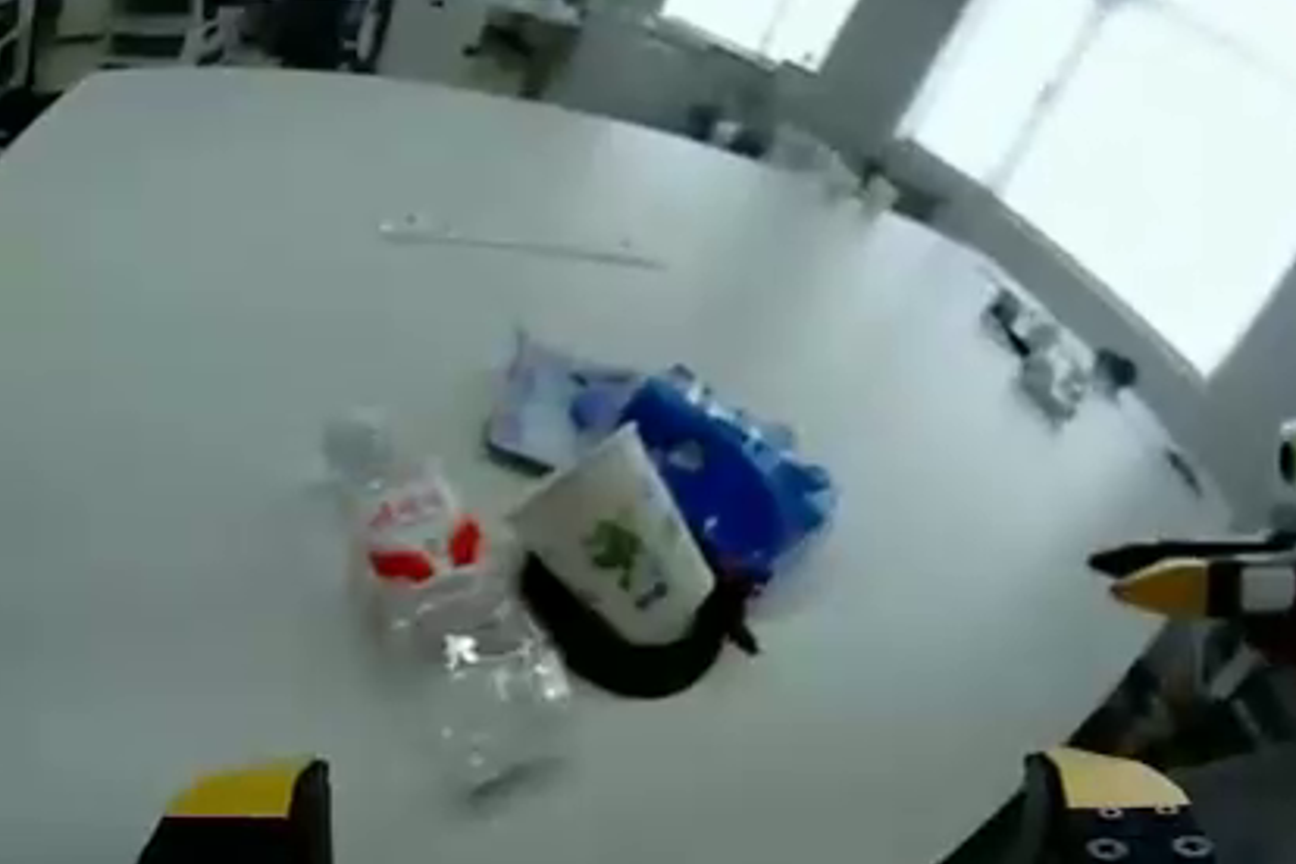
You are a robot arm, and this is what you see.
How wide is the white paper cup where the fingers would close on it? 5.8 cm.
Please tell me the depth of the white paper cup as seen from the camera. 27.0 cm.
